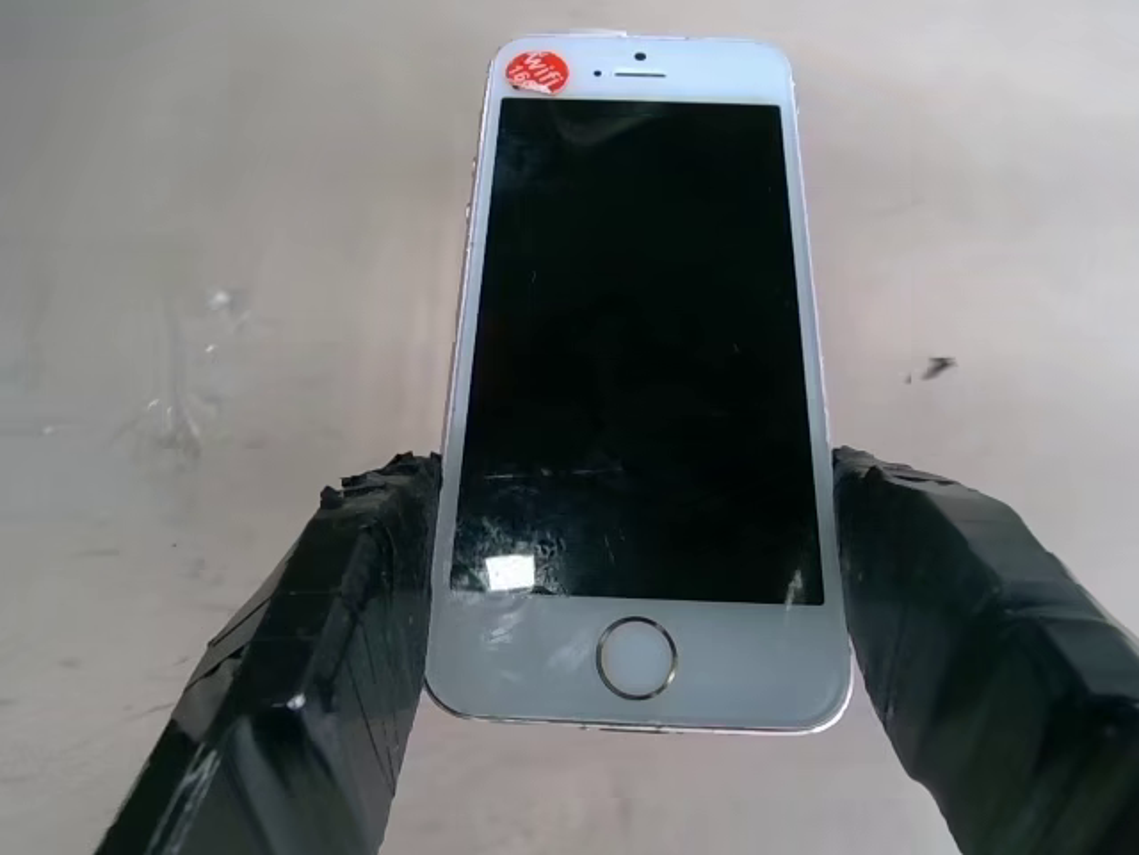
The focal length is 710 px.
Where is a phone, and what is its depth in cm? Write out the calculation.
Position in the image: (630, 357)
Endpoints: (452, 378), (822, 387)
Apparent span = √((822 − 452)² + (387 − 378)²) = 370 px
True span ≈ 5.5 cm
Depth = focal length × true span ÷ apparent span = 710 × 5.5 ÷ 370 = 10.6 cm
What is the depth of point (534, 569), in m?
0.095
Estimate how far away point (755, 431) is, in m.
0.101
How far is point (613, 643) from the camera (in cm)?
9.1
